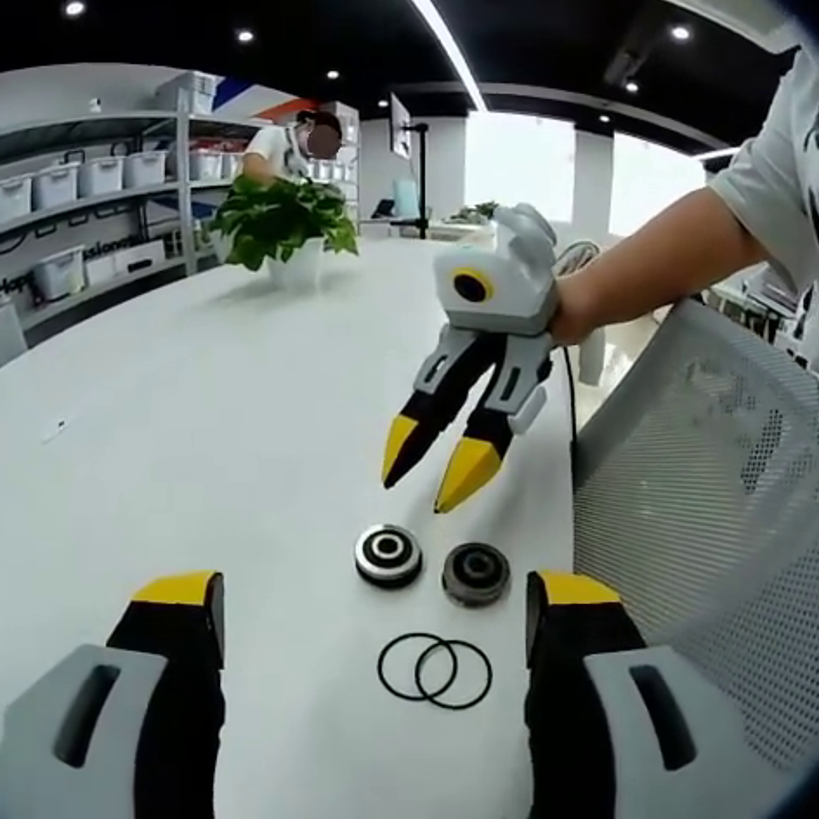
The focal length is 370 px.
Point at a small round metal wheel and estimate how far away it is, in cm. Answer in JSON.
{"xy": [387, 550], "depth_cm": 22.1}
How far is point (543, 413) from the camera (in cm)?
38.8
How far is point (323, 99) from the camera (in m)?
3.58
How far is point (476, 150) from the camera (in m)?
4.32
